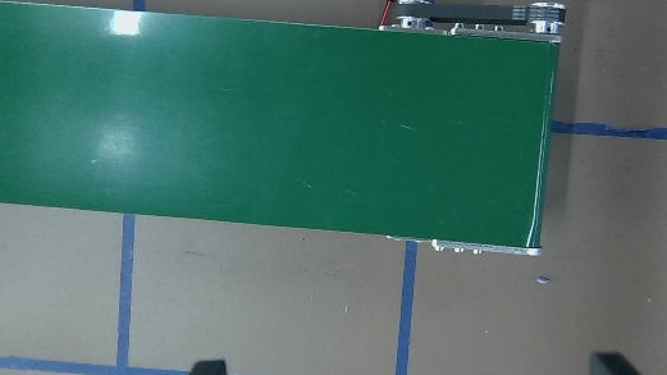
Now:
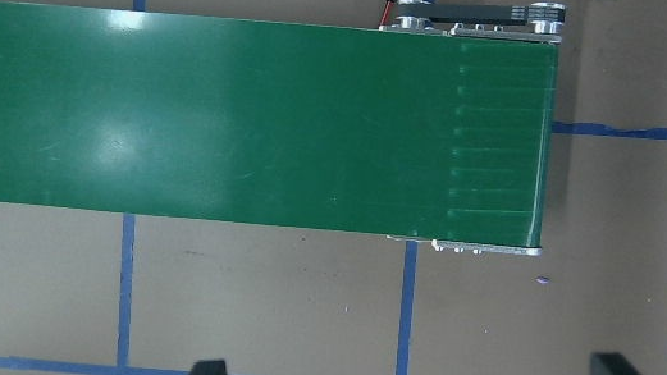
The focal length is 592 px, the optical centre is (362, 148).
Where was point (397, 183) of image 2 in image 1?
[397, 183]
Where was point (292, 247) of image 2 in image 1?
[292, 247]
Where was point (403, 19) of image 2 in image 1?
[404, 19]
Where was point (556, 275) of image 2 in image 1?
[556, 275]
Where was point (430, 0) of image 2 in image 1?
[431, 0]
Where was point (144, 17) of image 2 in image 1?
[143, 16]
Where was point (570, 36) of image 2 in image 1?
[570, 36]
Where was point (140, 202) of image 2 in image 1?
[139, 203]
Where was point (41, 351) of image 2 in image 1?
[41, 351]
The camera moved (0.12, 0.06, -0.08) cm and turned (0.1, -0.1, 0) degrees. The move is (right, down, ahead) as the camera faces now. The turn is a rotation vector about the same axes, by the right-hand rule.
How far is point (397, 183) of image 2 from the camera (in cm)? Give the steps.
In image 1: (397, 183)
Lens distortion: small
Without the rotation = (397, 183) rotated by (-0.1, 0.1, 0) degrees = (398, 184)
Parallax in x = 398 - 397 = 1 px, too small to triangulate
Estimated depth ~ 43.4 cm
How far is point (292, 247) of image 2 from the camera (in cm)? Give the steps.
In image 1: (292, 247)
Lens distortion: small
Without the rotation = (292, 247) rotated by (-0.1, 0.1, 0) degrees = (293, 248)
Parallax in x = 293 - 292 = 1 px, too small to triangulate
Estimated depth ~ 51.2 cm
